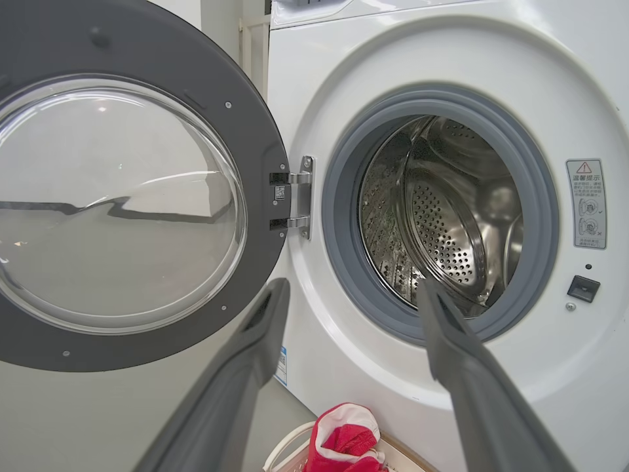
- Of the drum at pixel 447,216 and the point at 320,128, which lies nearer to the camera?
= point at 320,128
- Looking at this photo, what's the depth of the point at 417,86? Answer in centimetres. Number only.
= 36.1
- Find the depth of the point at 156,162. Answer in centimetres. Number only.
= 38.2
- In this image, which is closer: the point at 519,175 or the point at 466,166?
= point at 519,175
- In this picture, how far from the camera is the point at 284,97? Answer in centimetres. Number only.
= 51.0
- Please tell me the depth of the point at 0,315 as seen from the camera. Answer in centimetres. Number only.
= 36.2
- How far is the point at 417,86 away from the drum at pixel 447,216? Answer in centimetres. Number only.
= 42.6
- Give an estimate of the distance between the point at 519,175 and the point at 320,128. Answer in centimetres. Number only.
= 29.1
